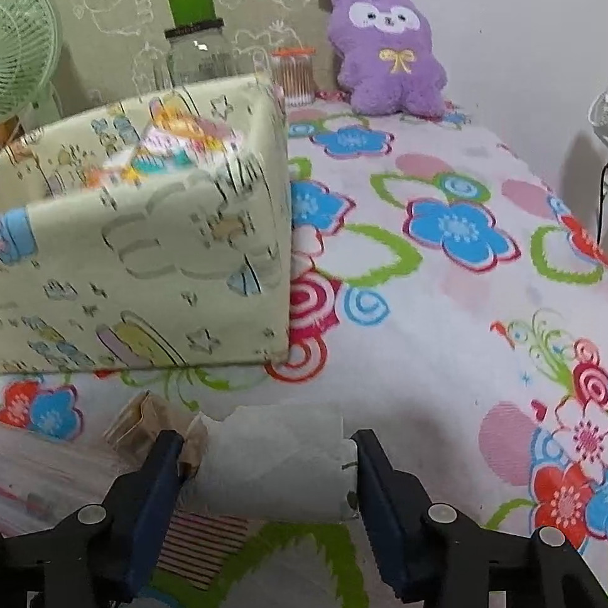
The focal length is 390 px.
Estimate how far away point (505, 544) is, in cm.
6.5
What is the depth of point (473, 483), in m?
0.127
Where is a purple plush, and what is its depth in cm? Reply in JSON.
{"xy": [389, 71], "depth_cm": 35.1}
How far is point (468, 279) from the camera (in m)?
0.197
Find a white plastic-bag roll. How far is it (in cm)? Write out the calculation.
Location: (274, 462)
Opposite edges: (201, 462), (356, 464)
Size in the image = √((356 − 201)² + (464 − 462)²) = 155 px
Real size ≈ 4.4 cm
Depth = focal length × real size / size in the image = 390 × 4.4 / 155 = 11.1 cm
